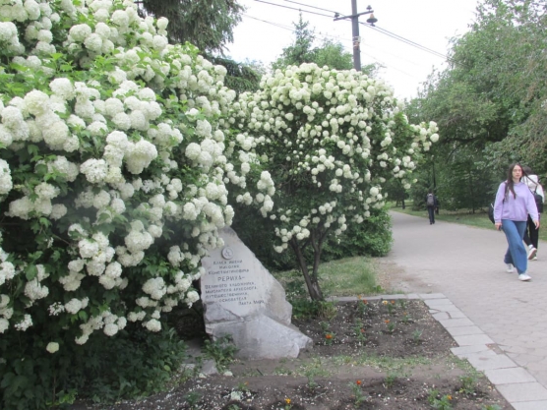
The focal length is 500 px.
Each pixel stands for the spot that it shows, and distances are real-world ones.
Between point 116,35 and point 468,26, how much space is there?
22.9 metres

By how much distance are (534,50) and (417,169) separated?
27.3 ft

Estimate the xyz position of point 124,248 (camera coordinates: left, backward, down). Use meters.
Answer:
(0.82, -2.75, 0.24)

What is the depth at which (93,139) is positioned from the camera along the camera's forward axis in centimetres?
251

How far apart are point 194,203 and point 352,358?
211 centimetres

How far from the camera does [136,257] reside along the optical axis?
110 inches

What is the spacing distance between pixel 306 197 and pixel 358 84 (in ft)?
4.41

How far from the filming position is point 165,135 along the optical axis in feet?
9.73

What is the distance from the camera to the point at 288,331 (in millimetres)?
4630

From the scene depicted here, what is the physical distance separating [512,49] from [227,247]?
1220 cm

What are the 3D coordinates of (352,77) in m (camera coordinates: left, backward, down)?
(-0.88, -5.61, -1.42)

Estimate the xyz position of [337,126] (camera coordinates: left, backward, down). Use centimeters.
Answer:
(-67, -521, -81)

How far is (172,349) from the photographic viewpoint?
156 inches

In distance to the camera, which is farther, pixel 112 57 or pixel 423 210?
pixel 423 210

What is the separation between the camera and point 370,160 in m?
5.55

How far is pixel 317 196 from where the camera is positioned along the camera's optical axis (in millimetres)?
5381

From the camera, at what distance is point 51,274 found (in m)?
2.59

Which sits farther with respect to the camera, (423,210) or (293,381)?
(423,210)

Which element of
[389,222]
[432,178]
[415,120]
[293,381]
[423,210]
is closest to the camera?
[293,381]

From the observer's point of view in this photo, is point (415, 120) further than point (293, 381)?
Yes

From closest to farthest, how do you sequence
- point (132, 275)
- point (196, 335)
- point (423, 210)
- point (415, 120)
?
point (132, 275) < point (196, 335) < point (415, 120) < point (423, 210)

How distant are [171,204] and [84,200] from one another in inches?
24.0

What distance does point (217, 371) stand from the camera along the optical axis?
13.3ft
